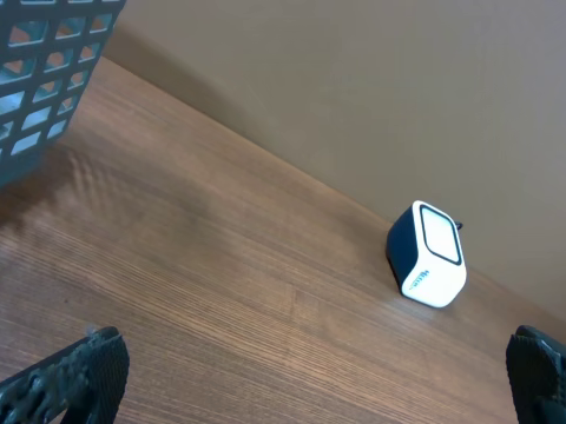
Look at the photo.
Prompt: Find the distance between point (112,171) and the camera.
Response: 39cm

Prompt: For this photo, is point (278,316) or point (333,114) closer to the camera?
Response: point (278,316)

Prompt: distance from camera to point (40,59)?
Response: 24cm

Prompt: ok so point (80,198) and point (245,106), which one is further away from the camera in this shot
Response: point (245,106)

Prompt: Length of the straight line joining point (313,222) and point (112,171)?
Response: 25cm

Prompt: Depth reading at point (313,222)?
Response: 52cm

